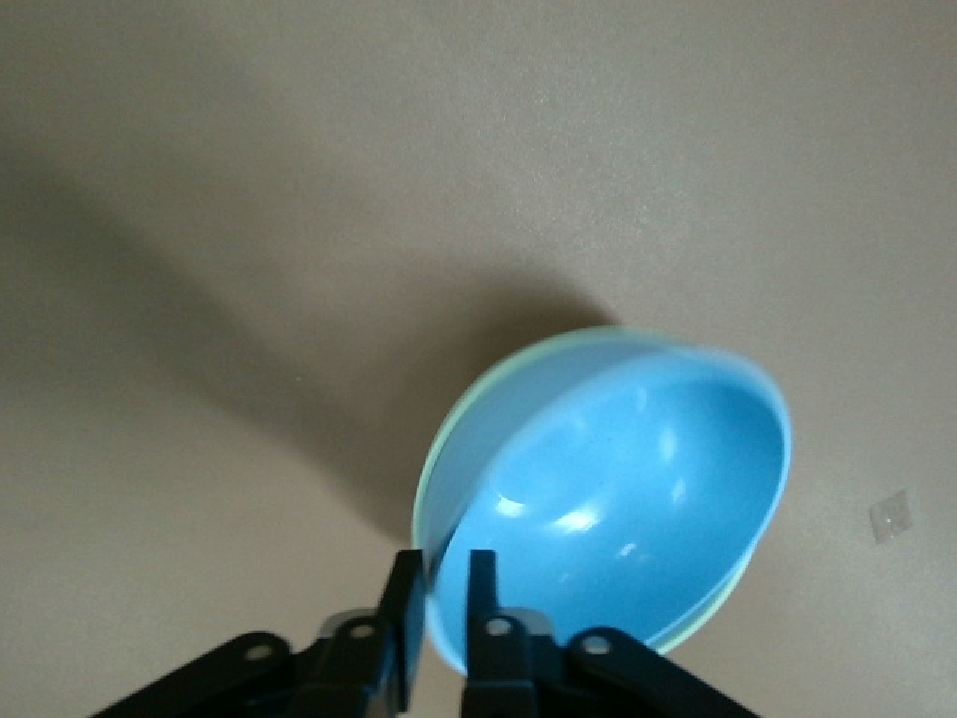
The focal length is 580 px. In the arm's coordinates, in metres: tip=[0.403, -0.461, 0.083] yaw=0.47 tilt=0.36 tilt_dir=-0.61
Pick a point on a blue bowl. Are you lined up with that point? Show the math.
Blue bowl: pixel (613, 456)
Going straight down, the gripper lands at: (430, 491)
Gap right in the image ≈ 0.068 m
Gap up in the image ≈ 0.006 m
Image right, in the arm's axes = (cos(yaw), sin(yaw)) = (cos(0.47), sin(0.47)) = (0.892, 0.453)
Image up, in the arm's axes = (-sin(yaw), cos(yaw)) = (-0.453, 0.892)
Move = gap right * image right + gap up * image up = 0.068 * (0.892, 0.453) + 0.006 * (-0.453, 0.892) = (0.058, 0.036) m
Goal = tip + move = (0.403, -0.461) + (0.058, 0.036) = (0.461, -0.425) m
Length of the move = sqrt(0.058^2 + 0.036^2) = 0.068 m
Lined up (within 0.02 m)? 0.068 >= 0.02, so no
